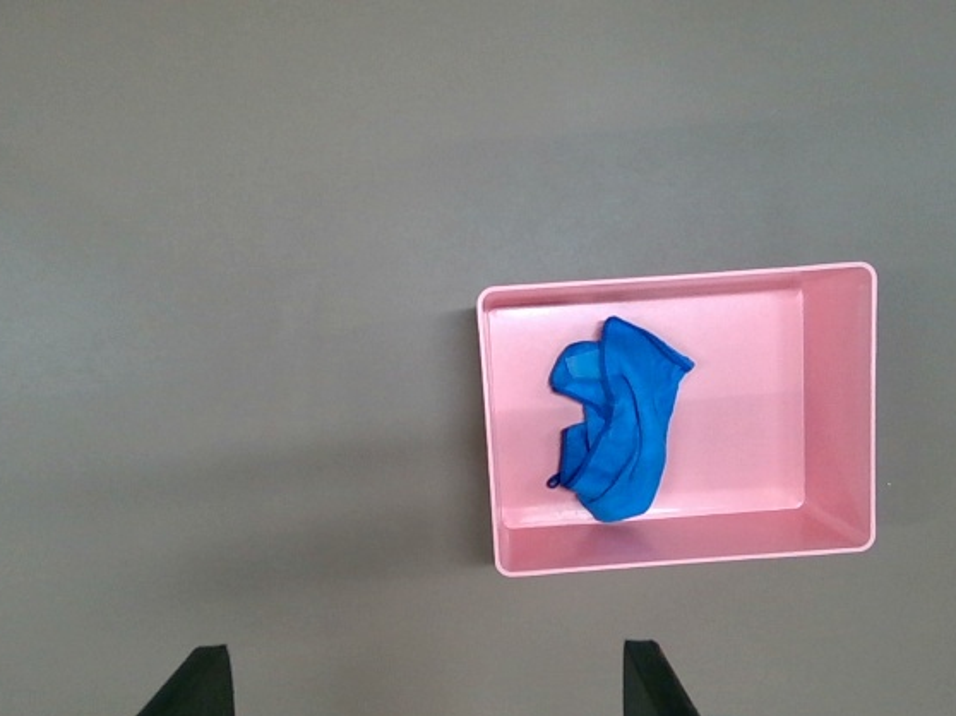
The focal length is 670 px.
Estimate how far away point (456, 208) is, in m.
0.616
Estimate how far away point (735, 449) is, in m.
0.645
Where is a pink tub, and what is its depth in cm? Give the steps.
Position in the image: (836, 413)
Edge pixels: (487, 433), (874, 407)
Size in pixels = sqrt((874 - 487)**2 + (433 - 407)**2) = 388 px
Real size ~ 33.5 cm
Distance from the camera = focal length * real size / size in pixels = 670 * 33.5 / 388 = 57.8 cm
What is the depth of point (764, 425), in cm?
64.1
